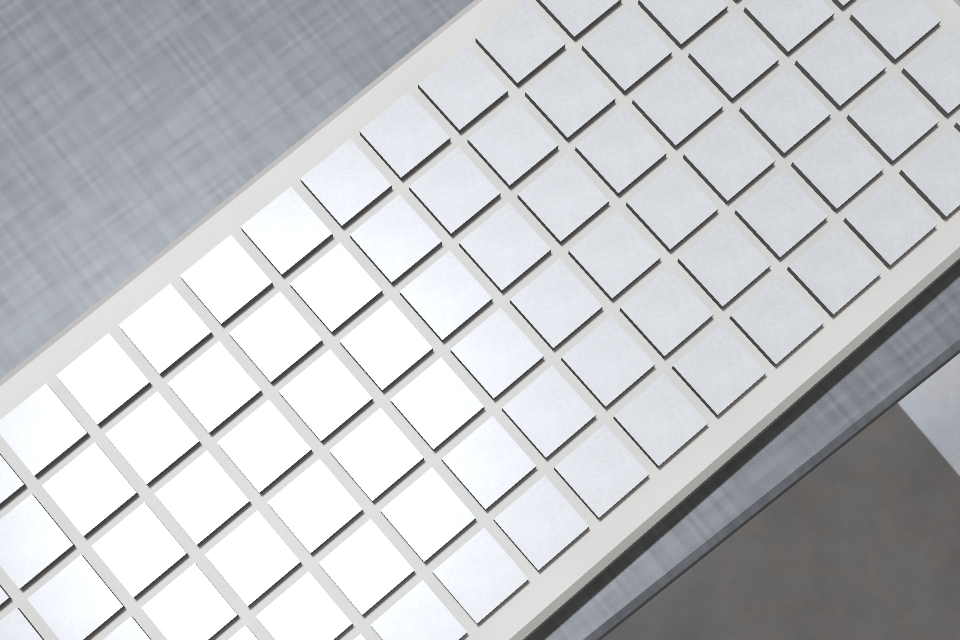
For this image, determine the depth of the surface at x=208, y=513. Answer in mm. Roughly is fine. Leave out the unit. 461
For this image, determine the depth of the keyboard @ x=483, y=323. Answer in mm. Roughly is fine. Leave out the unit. 473
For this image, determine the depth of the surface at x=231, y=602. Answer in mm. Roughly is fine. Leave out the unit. 459
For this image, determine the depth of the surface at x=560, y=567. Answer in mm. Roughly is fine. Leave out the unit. 461
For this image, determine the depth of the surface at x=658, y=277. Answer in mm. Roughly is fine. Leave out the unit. 475
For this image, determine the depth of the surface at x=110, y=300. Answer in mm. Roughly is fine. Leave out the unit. 477
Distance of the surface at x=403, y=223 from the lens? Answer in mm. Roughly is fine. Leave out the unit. 479
